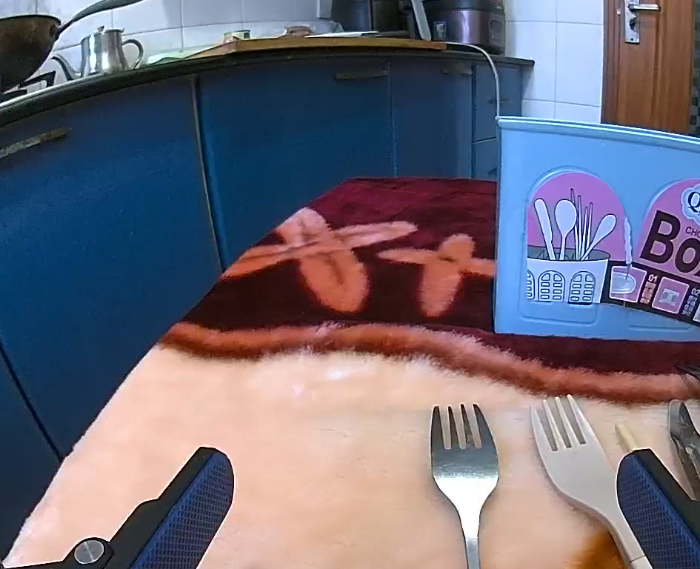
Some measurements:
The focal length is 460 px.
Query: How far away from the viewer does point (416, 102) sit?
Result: Somewhere near 101.4 cm.
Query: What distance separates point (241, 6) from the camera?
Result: Roughly 111.5 cm from the viewpoint.
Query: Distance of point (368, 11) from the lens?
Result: About 109.0 cm.
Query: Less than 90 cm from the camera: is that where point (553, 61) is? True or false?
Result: false
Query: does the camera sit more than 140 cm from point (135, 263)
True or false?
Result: false
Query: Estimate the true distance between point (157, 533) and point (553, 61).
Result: 167.2 cm
